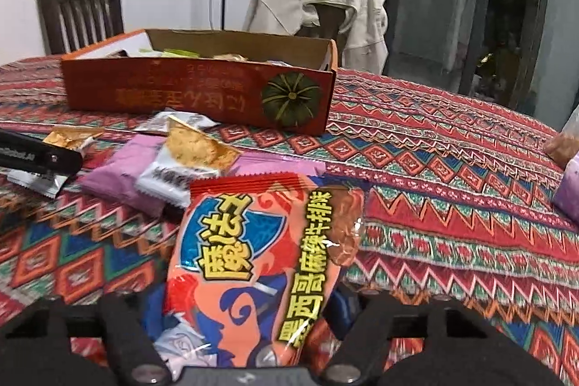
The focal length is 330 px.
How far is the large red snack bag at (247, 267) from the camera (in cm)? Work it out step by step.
Real span ≈ 6.4 cm
Edges: (172, 256), (337, 280)
Span in pixels = √((337 - 172)² + (280 - 256)²) = 167 px
Distance from the camera = focal length · real span / span in pixels = 330 · 6.4 / 167 = 12.6 cm
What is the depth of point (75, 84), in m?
0.348
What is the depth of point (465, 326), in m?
0.069
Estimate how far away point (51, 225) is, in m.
0.202
